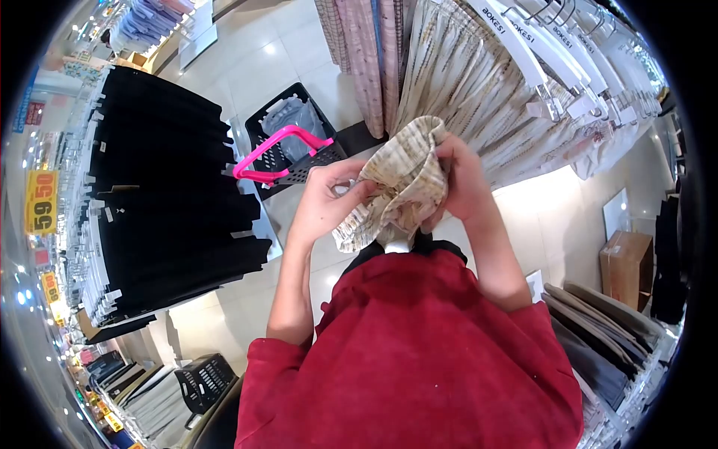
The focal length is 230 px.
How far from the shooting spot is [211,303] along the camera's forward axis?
170.5 cm

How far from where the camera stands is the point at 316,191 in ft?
0.876

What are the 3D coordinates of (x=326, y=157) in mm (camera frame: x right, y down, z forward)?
(-91, -334, 1034)

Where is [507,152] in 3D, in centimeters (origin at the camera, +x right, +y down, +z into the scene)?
(35.5, -16.9, 39.2)

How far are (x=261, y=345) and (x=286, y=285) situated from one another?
108mm

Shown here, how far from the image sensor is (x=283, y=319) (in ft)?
1.061

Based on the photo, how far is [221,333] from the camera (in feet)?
5.819

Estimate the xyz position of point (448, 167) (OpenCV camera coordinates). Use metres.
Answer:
(0.119, -0.072, 0.242)

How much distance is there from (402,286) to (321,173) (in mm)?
238

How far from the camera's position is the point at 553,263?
1192mm

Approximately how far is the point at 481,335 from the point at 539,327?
88 millimetres

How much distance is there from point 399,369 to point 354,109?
4.819 ft

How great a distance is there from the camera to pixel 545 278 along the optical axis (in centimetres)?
119.3

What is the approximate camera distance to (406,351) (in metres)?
0.244

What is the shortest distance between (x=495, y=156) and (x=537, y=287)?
1.377m

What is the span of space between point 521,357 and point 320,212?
0.999 feet

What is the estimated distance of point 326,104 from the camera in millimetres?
1412

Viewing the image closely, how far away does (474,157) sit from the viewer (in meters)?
0.210
